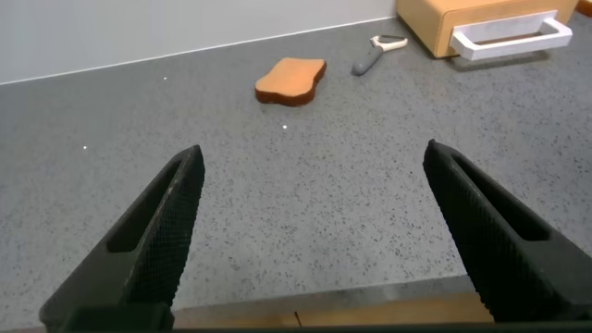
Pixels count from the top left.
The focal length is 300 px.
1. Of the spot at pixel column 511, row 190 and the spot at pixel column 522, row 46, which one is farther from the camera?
the spot at pixel column 522, row 46
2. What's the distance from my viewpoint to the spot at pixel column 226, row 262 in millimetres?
approximately 292 mm
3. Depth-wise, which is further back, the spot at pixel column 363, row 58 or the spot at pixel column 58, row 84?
the spot at pixel column 58, row 84
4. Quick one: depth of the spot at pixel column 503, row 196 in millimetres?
approximately 86 mm
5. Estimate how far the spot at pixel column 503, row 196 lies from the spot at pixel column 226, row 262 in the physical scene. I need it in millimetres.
approximately 256 mm
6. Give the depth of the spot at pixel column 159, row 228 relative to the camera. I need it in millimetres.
approximately 79 mm
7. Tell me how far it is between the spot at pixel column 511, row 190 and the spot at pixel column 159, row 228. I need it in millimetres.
approximately 344 mm
